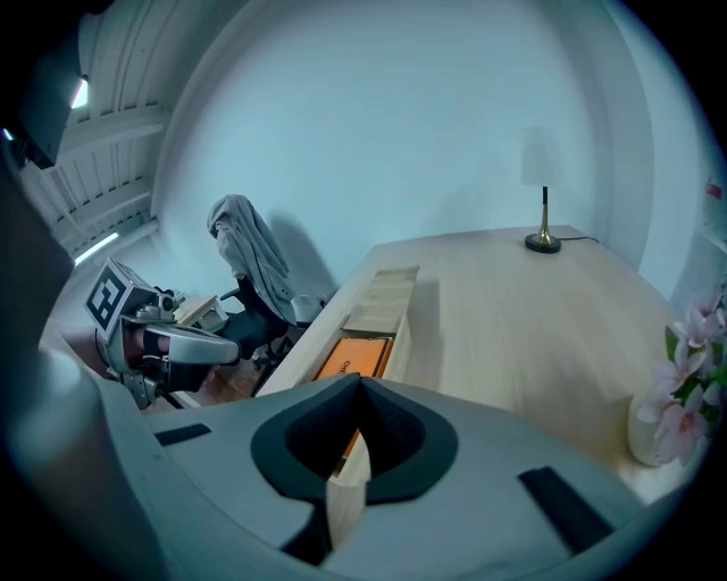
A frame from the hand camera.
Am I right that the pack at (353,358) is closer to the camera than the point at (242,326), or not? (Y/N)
Y.
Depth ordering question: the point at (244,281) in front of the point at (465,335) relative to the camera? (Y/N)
N.
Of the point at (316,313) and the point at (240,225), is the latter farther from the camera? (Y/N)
N.
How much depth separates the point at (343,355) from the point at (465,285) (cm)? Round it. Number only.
17
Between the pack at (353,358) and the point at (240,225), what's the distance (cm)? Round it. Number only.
90
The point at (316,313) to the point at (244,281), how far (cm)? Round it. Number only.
72
